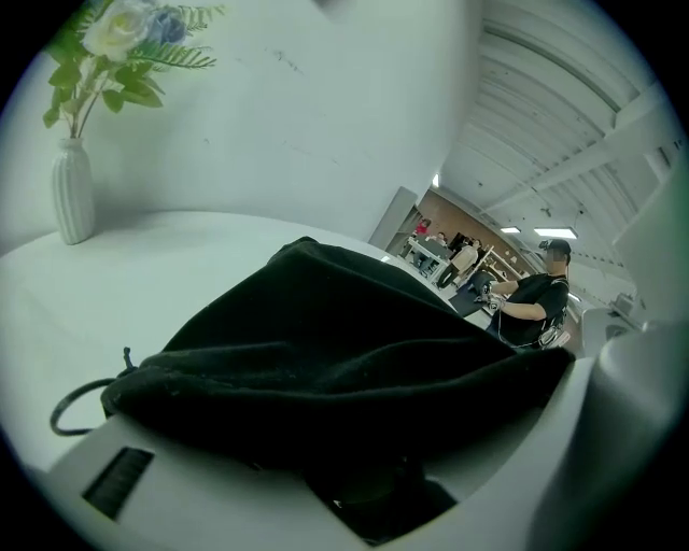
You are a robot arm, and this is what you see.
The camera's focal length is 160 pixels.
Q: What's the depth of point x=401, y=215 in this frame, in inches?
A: 41.2 inches
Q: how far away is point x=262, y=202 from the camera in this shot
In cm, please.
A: 34.9 centimeters
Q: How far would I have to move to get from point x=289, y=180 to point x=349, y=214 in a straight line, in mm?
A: 390 millimeters
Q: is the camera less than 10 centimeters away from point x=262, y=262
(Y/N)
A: N
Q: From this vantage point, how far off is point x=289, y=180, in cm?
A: 36.7 centimeters
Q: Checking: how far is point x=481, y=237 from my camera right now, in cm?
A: 424.7 centimeters
